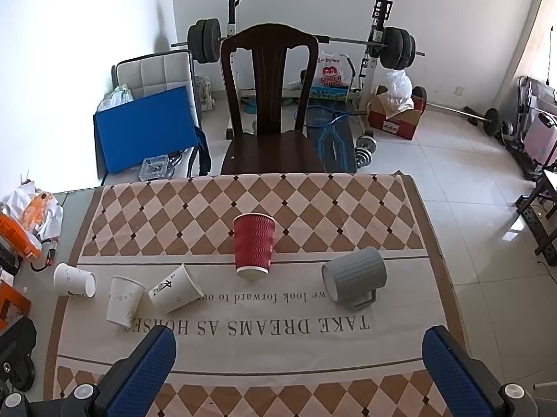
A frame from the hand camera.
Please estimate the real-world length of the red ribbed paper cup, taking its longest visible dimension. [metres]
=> 0.13
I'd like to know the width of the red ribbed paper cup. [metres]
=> 0.08
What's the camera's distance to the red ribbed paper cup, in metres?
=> 0.55
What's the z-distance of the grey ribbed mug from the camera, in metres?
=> 0.52
